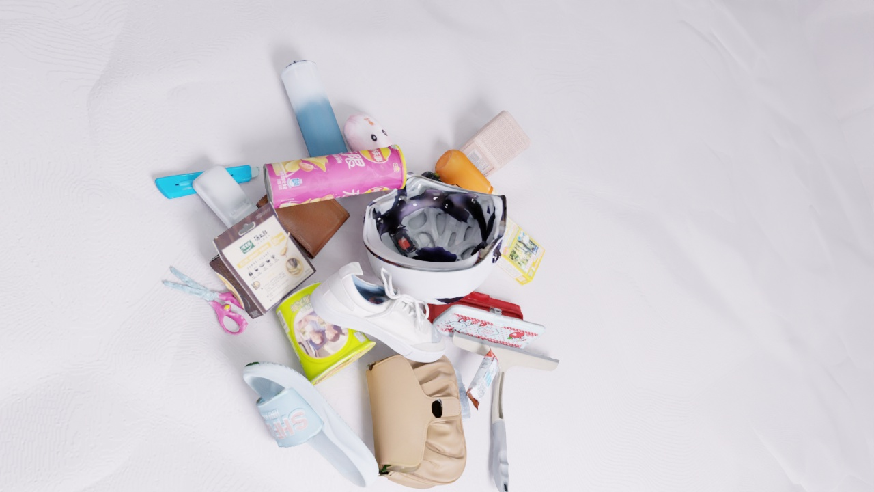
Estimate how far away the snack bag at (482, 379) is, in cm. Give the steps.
Opposite edges: (495, 356), (471, 402)
True size across the line of sight ≈ 8.5 cm
Size in the image = √((495 - 471)² + (402 - 356)²) = 52 px
Focal length ≈ 630 px
Depth = focal length · true size / size in the image = 630 · 8.5 / 52 = 103.0 cm
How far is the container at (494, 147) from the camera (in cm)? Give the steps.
Opposite edges: (473, 164), (519, 125)
True size across the line of sight ≈ 11.9 cm
Size in the image = √((519 - 473)² + (164 - 125)²) = 60 px
Depth = focal length · true size / size in the image = 630 · 11.9 / 60 = 125.0 cm
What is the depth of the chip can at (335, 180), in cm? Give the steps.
Opposite edges: (265, 187), (406, 166)
True size across the line of sight ≈ 21.9 cm
Size in the image = √((406 - 265)² + (187 - 166)²) = 143 px
Depth = focal length · true size / size in the image = 630 · 21.9 / 143 = 96.5 cm
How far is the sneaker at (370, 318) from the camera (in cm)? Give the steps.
Opposite edges: (316, 288), (445, 347)
True size across the line of sight ≈ 20.6 cm
Size in the image = √((445 - 316)² + (347 - 288)²) = 142 px
Depth = focal length · true size / size in the image = 630 · 20.6 / 142 = 91.4 cm
